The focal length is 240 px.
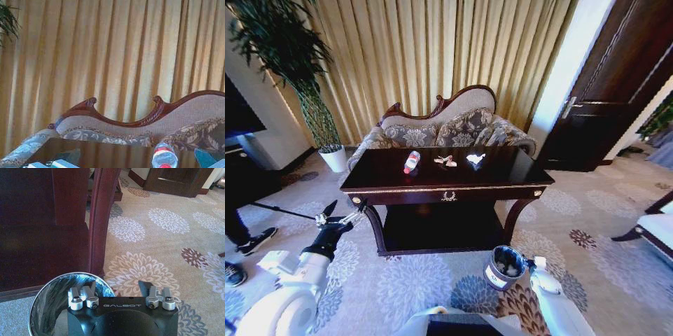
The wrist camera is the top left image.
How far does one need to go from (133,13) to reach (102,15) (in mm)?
337

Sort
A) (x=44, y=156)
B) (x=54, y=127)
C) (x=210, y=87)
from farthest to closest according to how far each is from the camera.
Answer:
(x=210, y=87), (x=54, y=127), (x=44, y=156)

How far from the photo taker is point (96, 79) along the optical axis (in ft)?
8.61

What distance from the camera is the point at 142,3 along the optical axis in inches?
104.08

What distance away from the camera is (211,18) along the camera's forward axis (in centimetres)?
270.9

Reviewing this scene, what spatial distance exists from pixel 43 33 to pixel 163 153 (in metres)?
2.24

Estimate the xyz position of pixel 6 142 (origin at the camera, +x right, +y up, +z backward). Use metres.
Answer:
(-1.108, -0.617, -2.573)

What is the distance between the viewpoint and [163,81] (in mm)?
2629

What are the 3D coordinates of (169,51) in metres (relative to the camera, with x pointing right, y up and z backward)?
(0.620, 0.354, -2.628)

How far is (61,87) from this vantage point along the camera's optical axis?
8.567 ft

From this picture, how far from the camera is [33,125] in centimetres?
260.3

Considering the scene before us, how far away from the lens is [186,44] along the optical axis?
2691mm

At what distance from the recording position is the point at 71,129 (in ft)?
6.07

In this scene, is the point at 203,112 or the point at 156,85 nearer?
the point at 203,112

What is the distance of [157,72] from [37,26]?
1350 millimetres

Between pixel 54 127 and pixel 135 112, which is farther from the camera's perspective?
pixel 135 112

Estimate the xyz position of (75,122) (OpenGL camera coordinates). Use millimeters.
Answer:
(-299, -315, -2002)

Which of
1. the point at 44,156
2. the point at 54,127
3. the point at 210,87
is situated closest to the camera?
the point at 44,156

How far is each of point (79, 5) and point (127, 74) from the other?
870 mm

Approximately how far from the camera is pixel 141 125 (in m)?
2.10

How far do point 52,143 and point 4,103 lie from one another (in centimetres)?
194.8

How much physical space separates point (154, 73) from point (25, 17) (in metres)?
1.46

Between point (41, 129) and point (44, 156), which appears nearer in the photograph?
point (44, 156)
